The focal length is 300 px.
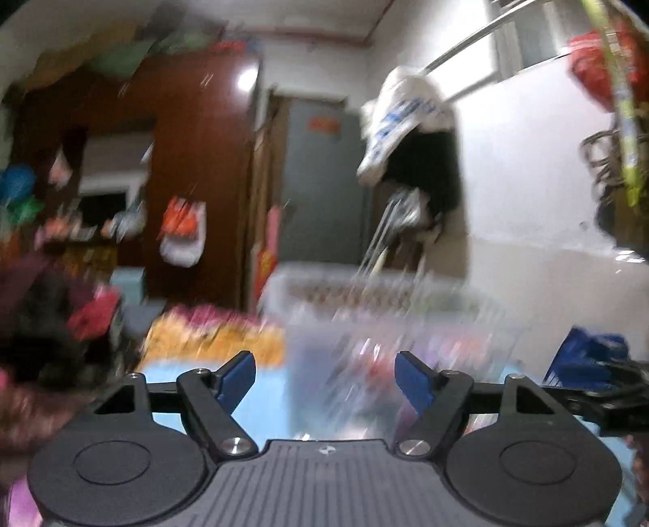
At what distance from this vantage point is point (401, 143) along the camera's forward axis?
1.147 meters

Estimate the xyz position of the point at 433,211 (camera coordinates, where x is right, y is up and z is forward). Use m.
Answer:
(0.500, 0.351, 1.293)

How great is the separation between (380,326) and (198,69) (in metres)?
2.643

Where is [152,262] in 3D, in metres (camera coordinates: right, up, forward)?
(-1.373, 0.208, 2.136)

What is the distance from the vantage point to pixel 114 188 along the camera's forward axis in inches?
92.87

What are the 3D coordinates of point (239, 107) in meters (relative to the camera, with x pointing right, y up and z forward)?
(-0.663, 1.413, 1.994)

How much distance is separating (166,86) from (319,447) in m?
2.749

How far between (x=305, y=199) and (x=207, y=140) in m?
1.000

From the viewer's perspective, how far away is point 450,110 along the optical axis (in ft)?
4.125

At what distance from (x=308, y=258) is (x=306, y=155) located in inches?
36.36

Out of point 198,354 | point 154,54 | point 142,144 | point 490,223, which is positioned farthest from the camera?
point 142,144

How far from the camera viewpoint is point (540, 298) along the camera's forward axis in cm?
79.6

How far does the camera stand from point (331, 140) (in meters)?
2.492

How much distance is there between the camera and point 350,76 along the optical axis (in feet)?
8.380

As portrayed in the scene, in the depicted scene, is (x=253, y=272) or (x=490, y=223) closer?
(x=490, y=223)

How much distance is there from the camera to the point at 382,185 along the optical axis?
245.4 centimetres

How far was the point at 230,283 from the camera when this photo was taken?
2.298m

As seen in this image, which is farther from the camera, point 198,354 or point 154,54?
point 154,54

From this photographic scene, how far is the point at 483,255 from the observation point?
1.109 meters

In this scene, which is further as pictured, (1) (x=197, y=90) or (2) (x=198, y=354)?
(1) (x=197, y=90)

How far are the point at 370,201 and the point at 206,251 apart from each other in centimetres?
151.2

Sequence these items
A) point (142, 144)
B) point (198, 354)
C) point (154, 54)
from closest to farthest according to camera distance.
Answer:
1. point (198, 354)
2. point (154, 54)
3. point (142, 144)

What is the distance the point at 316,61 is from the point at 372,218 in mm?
1792
